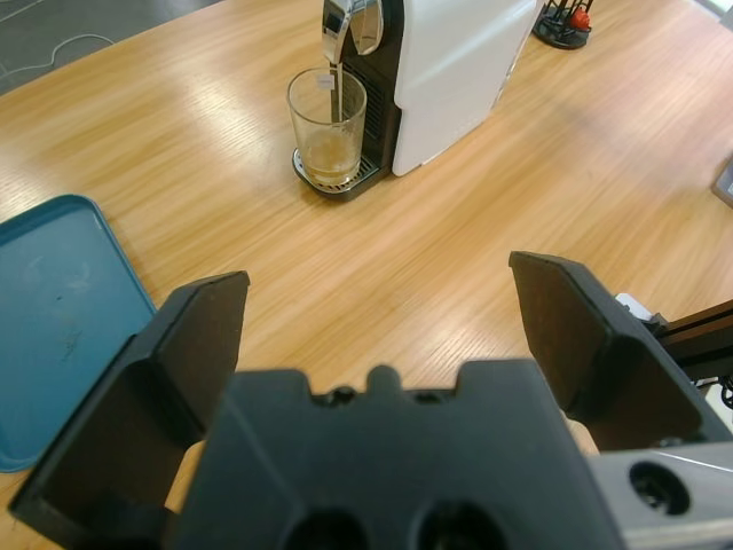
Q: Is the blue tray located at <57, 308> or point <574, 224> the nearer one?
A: the blue tray located at <57, 308>
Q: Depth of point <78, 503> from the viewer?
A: 5.6 cm
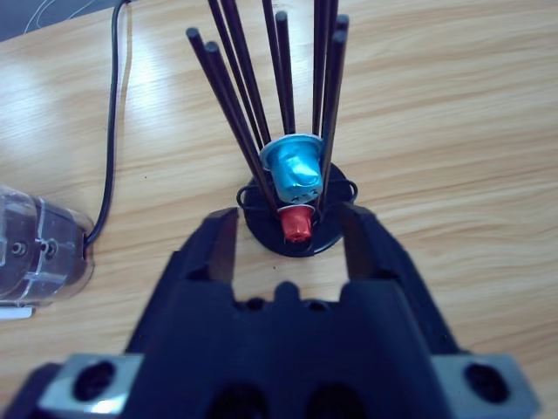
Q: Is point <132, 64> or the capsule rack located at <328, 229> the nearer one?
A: the capsule rack located at <328, 229>
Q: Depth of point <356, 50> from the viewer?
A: 31.4 cm
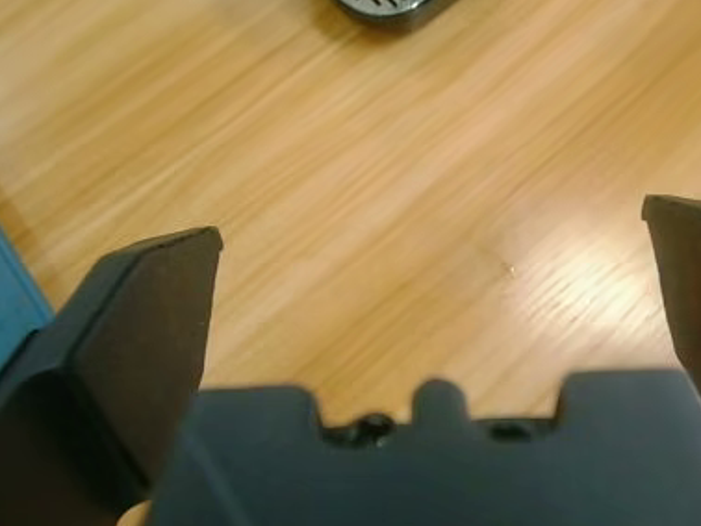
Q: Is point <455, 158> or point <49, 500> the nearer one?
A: point <49, 500>
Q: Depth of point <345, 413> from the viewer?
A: 26.4 cm
